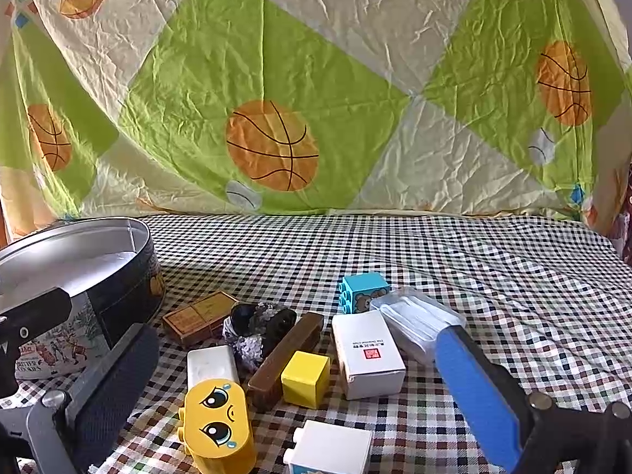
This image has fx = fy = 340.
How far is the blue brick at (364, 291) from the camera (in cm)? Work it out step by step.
Real size ≈ 4.8 cm
Edge pixels: (339, 296), (388, 288)
Size in pixels = √((388 − 339)² + (296 − 288)²) = 50 px
Depth = focal length × real size / size in pixels = 340 × 4.8 / 50 = 32.6 cm
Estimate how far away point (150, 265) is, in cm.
32.1
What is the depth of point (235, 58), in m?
0.492
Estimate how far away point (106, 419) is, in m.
0.068
